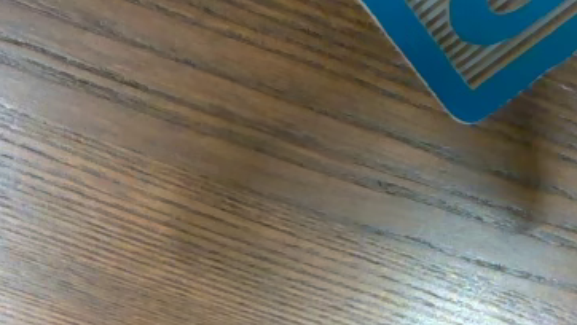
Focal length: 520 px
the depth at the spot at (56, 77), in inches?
Estimated at 3.9 in.
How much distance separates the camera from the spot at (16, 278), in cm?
About 12.1 cm from the camera.
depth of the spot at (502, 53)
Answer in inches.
The spot at (502, 53) sits about 2.5 in away.
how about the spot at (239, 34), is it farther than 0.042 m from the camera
yes
